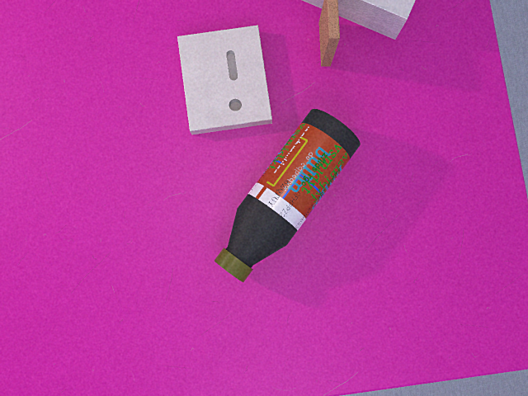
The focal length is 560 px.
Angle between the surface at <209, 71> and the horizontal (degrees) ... 0
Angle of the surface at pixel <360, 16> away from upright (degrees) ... 0
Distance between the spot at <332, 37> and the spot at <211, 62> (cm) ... 11
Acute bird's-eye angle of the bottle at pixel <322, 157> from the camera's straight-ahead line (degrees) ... 37
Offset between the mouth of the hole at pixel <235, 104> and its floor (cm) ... 1
